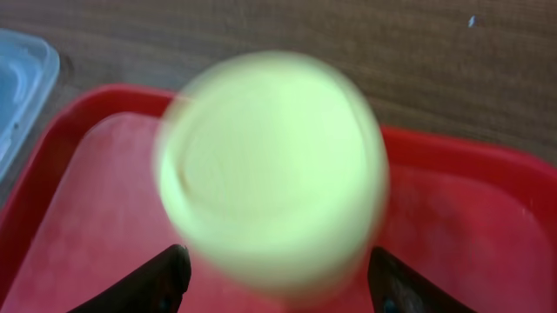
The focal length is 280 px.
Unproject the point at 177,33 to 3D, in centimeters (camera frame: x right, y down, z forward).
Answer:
(-7.2, -8.9, 20.5)

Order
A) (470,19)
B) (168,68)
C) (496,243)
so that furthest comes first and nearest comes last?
(168,68)
(470,19)
(496,243)

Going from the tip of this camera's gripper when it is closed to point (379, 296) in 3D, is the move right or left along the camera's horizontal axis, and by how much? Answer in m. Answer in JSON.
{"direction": "right", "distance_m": 0.032}

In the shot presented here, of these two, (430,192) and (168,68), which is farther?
(168,68)

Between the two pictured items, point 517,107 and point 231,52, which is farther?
point 231,52

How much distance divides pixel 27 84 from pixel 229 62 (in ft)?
0.510

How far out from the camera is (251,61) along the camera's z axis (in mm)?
185

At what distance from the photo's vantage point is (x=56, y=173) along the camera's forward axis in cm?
18.0

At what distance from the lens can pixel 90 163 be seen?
181 mm

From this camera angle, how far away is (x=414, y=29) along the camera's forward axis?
0.557ft

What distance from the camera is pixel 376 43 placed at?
17.2cm

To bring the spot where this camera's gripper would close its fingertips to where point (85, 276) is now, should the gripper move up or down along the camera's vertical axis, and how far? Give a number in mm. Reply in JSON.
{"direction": "down", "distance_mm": 34}

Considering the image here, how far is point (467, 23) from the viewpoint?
0.164 meters

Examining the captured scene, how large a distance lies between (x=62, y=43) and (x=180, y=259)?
23.2 cm

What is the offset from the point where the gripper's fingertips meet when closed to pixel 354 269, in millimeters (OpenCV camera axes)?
(38, 20, 41)

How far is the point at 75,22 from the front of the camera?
22.9cm

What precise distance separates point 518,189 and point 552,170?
1.4 cm

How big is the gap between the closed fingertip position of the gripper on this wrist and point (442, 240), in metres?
0.087

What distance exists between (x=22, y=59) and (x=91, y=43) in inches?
1.89

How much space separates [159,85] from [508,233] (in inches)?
8.44

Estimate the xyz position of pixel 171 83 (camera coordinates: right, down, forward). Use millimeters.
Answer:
(-71, -49, 192)

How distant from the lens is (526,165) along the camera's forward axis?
0.122m

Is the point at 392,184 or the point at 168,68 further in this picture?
the point at 168,68

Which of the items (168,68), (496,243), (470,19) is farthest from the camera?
(168,68)

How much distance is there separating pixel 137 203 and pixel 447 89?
0.189m

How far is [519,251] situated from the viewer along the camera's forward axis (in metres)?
0.125

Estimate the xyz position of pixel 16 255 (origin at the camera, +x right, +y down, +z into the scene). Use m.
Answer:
(-0.155, 0.060, 0.168)
